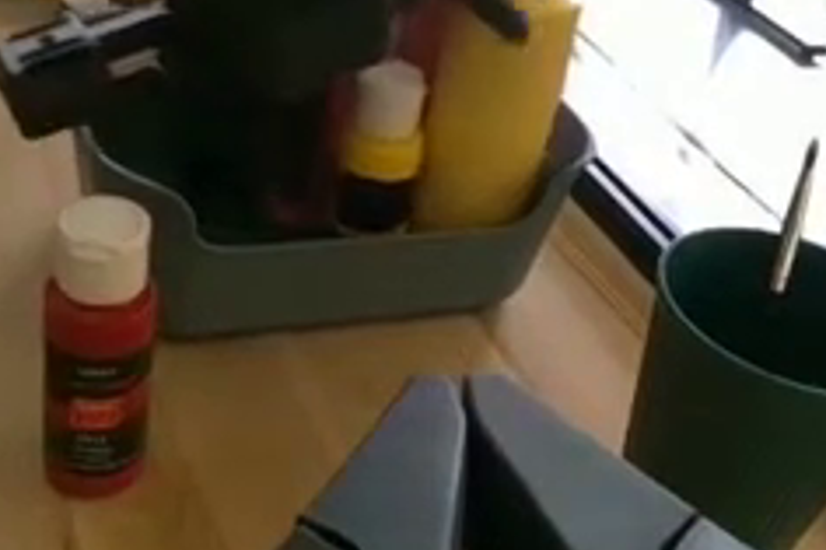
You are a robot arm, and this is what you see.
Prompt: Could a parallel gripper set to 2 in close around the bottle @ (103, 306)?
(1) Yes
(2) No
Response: 1

